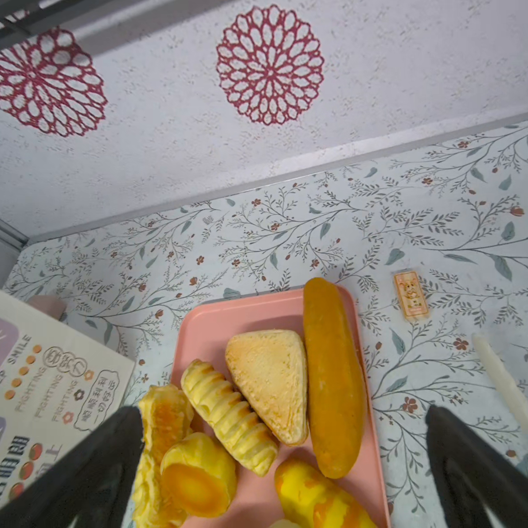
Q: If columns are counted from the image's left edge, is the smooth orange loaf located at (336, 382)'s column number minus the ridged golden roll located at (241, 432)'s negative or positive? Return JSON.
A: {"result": "positive"}
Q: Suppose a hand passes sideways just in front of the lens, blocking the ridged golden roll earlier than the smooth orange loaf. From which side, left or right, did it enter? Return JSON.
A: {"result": "left"}
